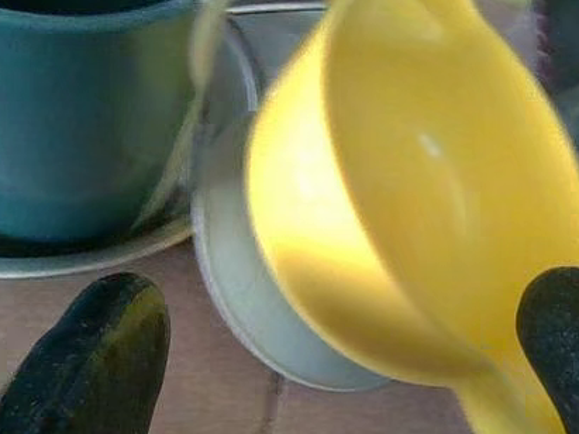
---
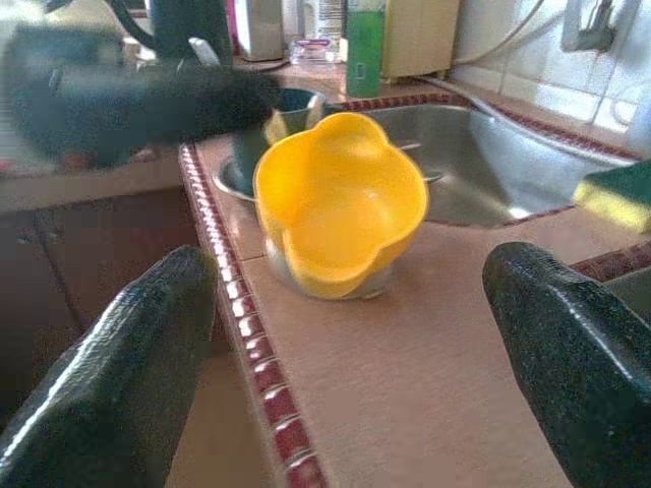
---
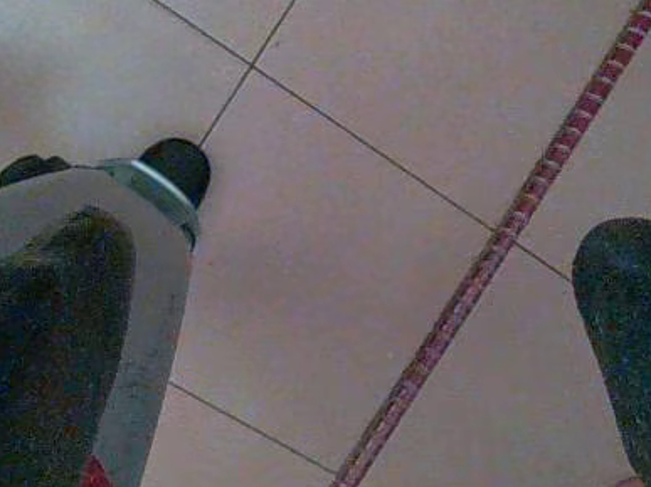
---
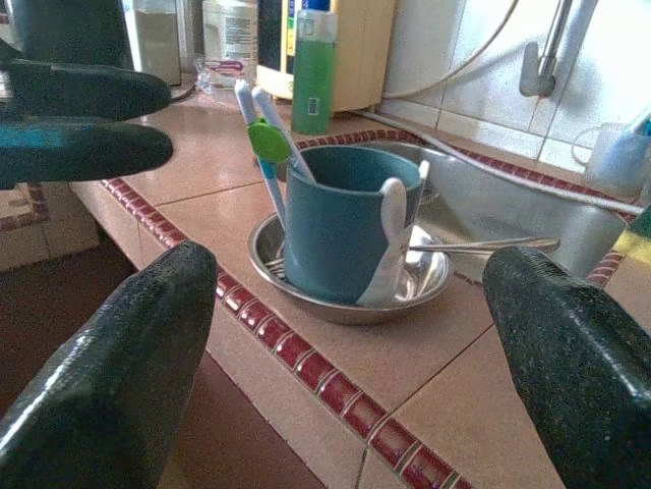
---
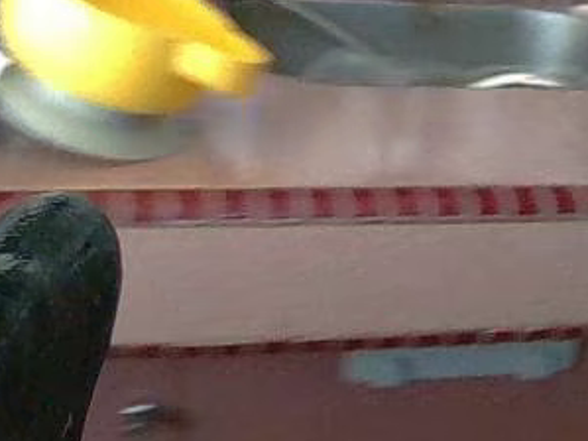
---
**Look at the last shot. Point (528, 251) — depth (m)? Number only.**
0.373

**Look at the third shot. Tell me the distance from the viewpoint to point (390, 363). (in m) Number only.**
0.709

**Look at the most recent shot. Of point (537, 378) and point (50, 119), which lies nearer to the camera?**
point (50, 119)

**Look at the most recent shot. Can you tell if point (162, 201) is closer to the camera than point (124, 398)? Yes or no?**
Yes

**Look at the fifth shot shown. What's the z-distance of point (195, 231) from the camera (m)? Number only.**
0.342

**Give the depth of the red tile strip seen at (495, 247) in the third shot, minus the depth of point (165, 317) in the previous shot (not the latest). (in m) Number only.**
0.586

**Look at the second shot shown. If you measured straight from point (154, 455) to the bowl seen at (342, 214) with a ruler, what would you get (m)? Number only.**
0.215

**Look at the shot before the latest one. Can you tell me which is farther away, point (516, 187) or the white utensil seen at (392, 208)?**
point (516, 187)

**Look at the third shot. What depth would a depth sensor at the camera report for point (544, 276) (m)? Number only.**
0.728

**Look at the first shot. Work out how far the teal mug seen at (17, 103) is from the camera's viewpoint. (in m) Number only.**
0.116

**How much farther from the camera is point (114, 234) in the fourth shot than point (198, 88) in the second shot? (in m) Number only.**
0.292

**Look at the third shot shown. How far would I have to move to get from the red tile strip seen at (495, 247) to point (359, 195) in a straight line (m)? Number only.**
0.138

